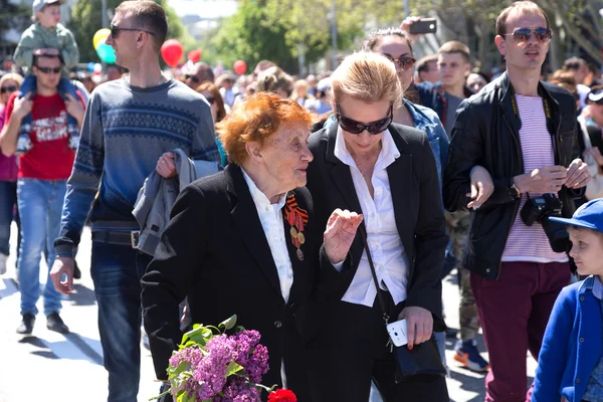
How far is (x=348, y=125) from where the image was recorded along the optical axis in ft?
12.2

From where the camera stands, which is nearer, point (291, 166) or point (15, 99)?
point (291, 166)

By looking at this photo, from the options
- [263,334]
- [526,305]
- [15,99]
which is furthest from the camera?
[15,99]

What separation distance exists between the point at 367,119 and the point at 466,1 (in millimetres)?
25726

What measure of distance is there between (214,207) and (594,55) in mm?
22194

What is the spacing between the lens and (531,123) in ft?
15.3

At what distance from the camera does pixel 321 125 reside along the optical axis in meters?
4.38

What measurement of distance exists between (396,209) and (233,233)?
0.72 m

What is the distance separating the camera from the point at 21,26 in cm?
6625

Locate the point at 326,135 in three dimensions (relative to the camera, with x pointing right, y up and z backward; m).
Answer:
(0.10, 0.27, -3.94)

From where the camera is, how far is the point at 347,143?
3891 millimetres

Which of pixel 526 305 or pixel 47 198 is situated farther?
pixel 47 198

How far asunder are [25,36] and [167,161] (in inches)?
181

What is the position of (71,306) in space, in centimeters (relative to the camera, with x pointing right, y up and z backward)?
(-220, -101, -911)

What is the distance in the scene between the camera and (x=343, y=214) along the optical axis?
347 cm

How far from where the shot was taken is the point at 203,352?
117 inches

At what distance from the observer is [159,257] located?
11.2 feet

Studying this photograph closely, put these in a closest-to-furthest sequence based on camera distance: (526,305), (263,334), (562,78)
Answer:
(263,334) → (526,305) → (562,78)

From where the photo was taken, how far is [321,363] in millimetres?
3803

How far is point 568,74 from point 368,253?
6.76 metres

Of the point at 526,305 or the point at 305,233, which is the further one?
the point at 526,305

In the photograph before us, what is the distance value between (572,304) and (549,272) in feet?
2.50

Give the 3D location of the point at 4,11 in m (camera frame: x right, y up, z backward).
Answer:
(-20.46, 13.05, -65.50)
